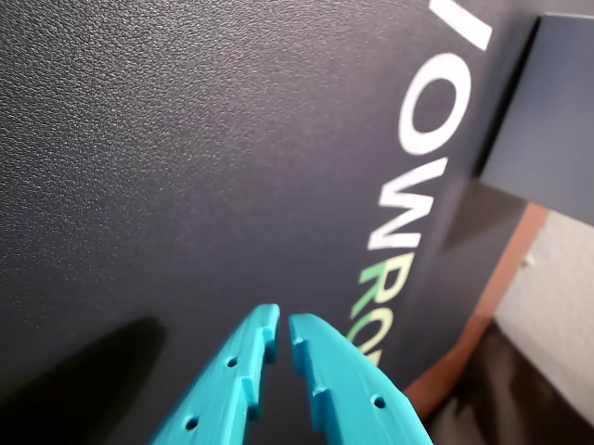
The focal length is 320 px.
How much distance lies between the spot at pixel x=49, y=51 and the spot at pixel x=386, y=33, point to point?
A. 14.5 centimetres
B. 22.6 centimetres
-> A.
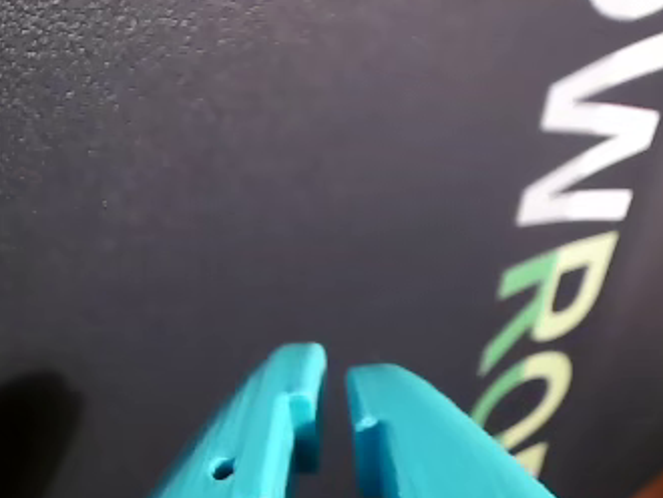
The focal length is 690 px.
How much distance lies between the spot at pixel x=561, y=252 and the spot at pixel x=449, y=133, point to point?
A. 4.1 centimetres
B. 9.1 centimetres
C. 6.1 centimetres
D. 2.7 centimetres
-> B.
